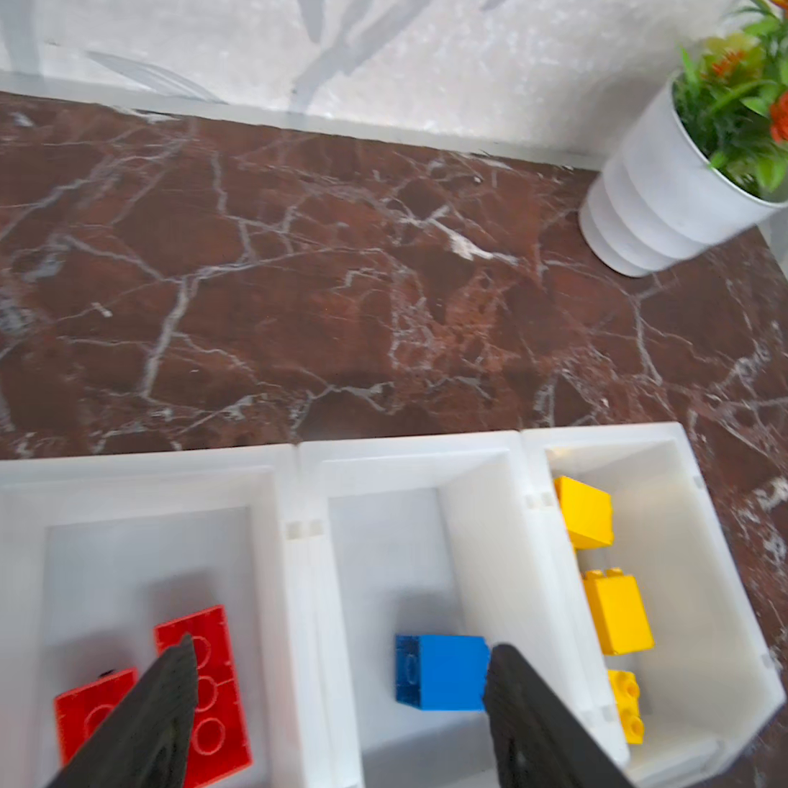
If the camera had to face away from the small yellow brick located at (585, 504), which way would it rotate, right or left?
Left

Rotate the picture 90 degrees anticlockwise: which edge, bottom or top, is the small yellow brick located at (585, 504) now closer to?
Top

